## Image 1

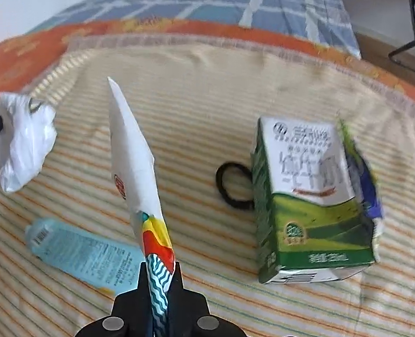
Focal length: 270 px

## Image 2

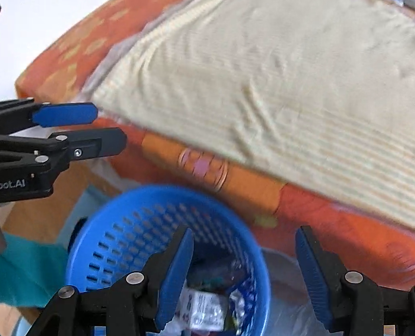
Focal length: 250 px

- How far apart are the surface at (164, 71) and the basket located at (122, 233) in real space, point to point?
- Around 9.2 inches
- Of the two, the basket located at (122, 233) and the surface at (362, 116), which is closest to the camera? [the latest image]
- The surface at (362, 116)
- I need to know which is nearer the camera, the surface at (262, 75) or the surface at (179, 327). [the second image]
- The surface at (262, 75)
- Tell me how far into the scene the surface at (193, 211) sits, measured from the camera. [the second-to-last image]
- Around 7.6 inches
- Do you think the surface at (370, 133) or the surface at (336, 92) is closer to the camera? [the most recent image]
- The surface at (370, 133)
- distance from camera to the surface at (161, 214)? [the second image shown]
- Around 13.3 inches
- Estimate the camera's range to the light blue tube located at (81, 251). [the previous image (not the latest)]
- Around 6.5 inches
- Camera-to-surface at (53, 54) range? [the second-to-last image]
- Around 17.0 inches
